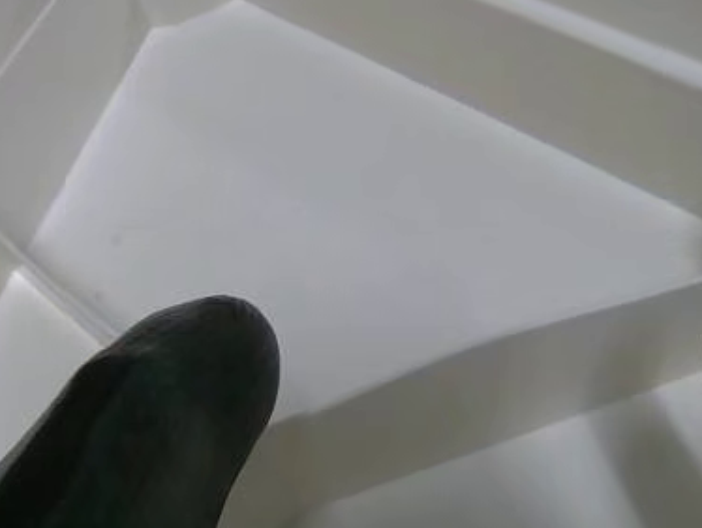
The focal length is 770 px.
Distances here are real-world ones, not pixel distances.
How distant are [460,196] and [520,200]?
14 mm

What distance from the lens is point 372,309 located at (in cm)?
15.8

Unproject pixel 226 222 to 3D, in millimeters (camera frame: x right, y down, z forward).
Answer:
(-29, -10, 181)

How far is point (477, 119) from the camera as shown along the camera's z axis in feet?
0.626

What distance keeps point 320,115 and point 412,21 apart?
0.035m

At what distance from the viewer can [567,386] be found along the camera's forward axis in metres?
0.129

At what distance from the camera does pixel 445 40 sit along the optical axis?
0.191 metres

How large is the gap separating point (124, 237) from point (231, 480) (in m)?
0.103

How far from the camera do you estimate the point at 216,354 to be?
87 mm

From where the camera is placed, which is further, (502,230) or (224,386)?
(502,230)

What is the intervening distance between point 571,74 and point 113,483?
139mm

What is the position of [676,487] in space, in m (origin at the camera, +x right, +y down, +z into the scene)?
(0.055, 0.038, 0.123)

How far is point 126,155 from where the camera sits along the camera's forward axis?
0.206 m

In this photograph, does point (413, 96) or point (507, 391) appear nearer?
point (507, 391)

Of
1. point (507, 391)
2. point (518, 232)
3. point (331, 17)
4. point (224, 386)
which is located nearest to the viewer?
point (224, 386)

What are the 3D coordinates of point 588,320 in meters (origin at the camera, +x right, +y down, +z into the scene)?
(0.040, 0.009, 0.123)

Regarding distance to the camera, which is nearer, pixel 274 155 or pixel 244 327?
pixel 244 327

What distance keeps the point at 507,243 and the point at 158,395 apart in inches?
4.19

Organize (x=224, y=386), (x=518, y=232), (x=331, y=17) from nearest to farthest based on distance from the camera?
1. (x=224, y=386)
2. (x=518, y=232)
3. (x=331, y=17)

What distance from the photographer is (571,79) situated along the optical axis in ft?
0.555

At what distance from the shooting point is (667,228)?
16.1cm

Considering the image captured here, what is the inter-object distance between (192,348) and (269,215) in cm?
10.0

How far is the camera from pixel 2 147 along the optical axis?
0.609 feet
